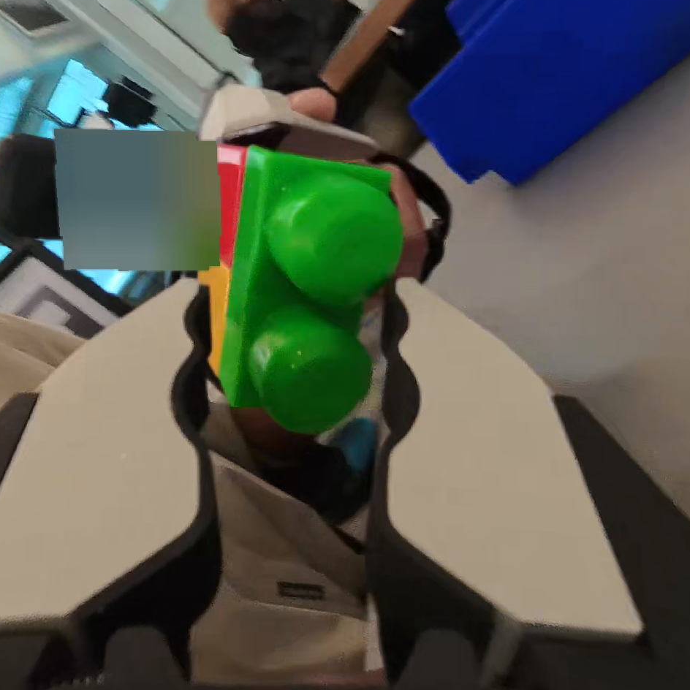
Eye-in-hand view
Q: If I'm looking through this camera, how far away is the surface at <29, 74>? Answer in m. Use a full sentence.
A: The image puts the surface at <29, 74> at a depth of 3.915 meters.
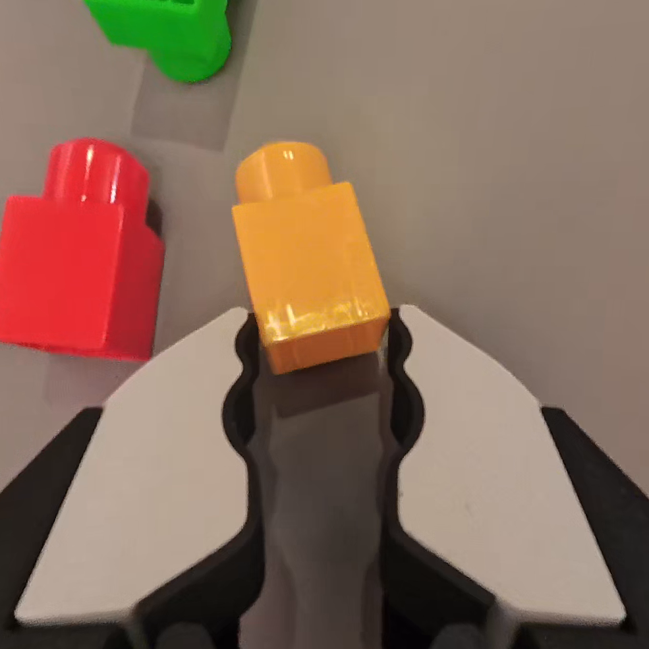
Q: If I'm looking through this camera, how far away is the surface at <236, 572>? Answer in m. Use a full sentence.
A: The image puts the surface at <236, 572> at a depth of 0.069 meters.
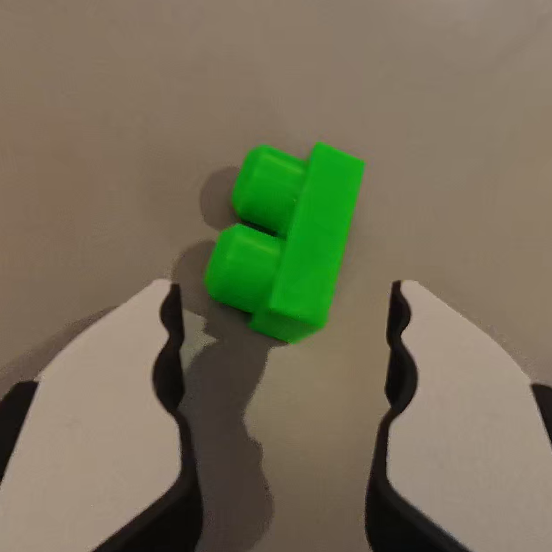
Q: If I'm looking through this camera, how far away is the surface at <512, 189>? Answer in m. Use a full sentence.
A: The image puts the surface at <512, 189> at a depth of 0.255 meters.
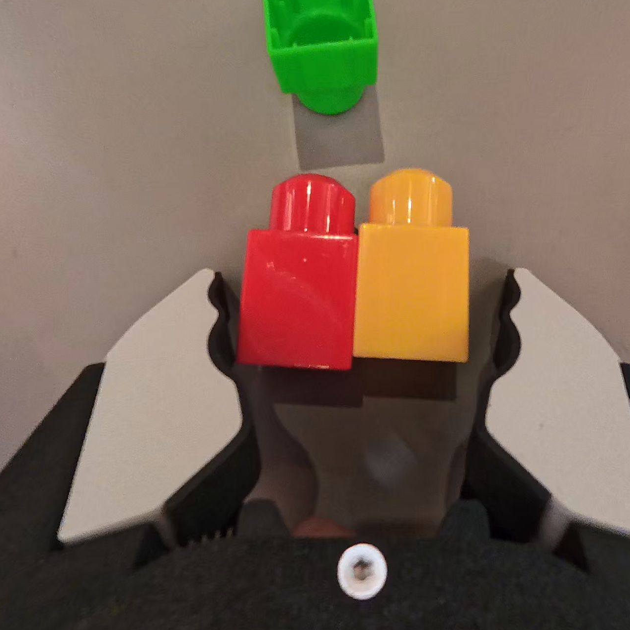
Q: If I'm looking through this camera, how far away is the surface at <52, 113>? Answer in m. Use a full sentence.
A: The image puts the surface at <52, 113> at a depth of 0.163 meters.
